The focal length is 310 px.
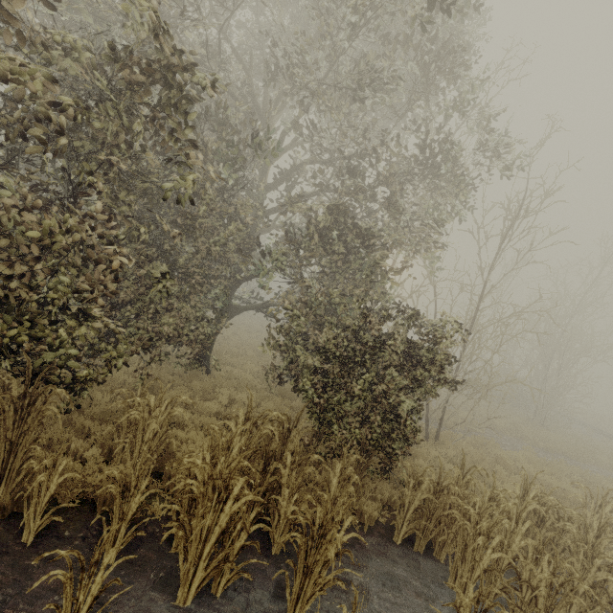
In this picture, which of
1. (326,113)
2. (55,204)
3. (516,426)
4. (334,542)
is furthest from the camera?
(516,426)

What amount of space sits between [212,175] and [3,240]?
2.52 meters

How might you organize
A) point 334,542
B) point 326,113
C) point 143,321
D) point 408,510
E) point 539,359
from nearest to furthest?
1. point 334,542
2. point 408,510
3. point 143,321
4. point 326,113
5. point 539,359

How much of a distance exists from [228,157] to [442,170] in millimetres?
5684

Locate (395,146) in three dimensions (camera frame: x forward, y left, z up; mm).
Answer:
(8203, -2371, 4294)

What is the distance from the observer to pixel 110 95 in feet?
11.2

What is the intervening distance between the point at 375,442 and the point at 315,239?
4.75 metres

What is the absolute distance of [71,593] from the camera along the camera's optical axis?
2670mm

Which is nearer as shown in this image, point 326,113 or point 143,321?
point 143,321

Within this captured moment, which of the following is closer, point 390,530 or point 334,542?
point 334,542

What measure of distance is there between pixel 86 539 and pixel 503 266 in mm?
32043

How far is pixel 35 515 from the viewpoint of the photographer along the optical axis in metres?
3.73

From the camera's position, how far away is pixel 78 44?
11.9 feet

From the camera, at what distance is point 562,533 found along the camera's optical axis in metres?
5.98

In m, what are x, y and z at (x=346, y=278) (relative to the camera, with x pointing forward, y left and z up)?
(8.37, -1.09, 0.77)

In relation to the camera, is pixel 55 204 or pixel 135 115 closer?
pixel 135 115

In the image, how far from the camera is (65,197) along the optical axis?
161 inches

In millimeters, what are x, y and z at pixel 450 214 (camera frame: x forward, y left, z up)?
(10234, -4813, 3086)

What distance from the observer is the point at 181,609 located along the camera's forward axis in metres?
3.56

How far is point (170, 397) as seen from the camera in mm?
7695

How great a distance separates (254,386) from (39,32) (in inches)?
384

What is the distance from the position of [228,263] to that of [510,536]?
8.79 m

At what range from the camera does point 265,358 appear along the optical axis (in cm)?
1541
